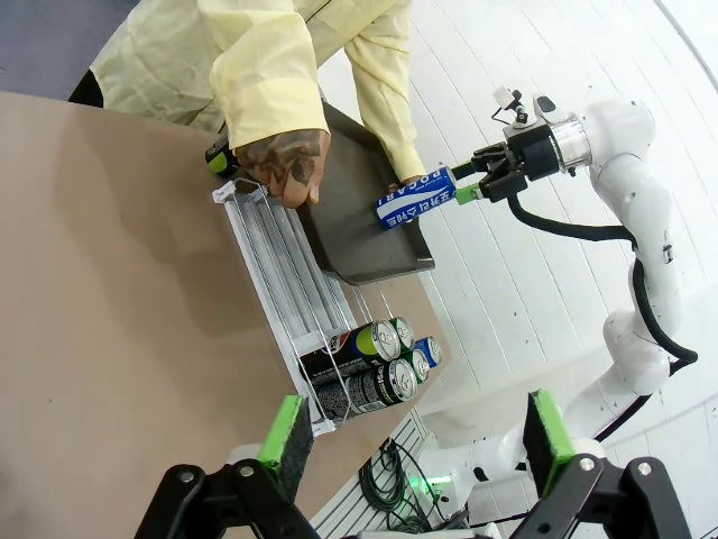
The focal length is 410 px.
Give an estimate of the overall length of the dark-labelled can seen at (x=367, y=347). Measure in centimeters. 13.4
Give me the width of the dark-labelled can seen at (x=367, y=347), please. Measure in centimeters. 5.3
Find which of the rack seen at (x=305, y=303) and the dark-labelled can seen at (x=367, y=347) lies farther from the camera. rack
